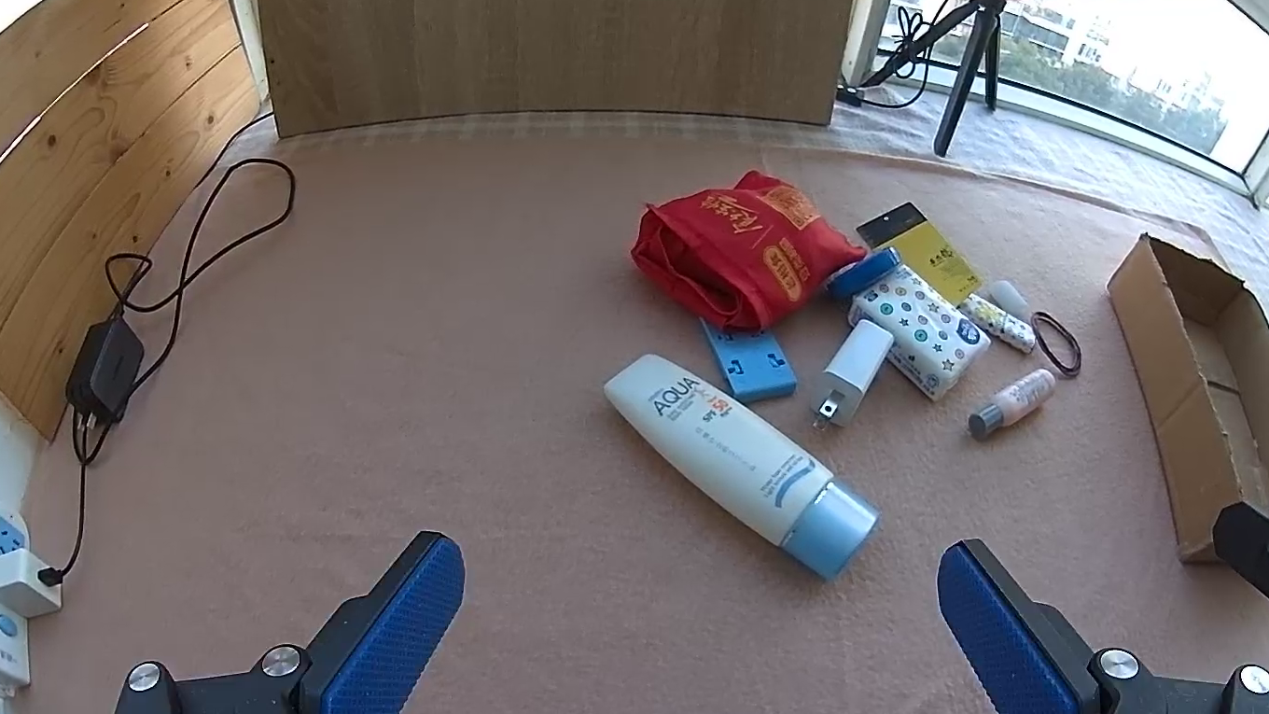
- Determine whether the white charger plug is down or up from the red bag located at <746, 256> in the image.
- Down.
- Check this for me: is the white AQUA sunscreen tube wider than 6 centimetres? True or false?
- False.
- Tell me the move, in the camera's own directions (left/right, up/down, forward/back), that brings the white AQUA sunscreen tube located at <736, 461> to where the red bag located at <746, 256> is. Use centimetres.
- Right 1.0 centimetres / up 10.4 centimetres / forward 6.1 centimetres.
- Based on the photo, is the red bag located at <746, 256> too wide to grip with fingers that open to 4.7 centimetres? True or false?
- True.
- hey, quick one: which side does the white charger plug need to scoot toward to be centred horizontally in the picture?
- Left.
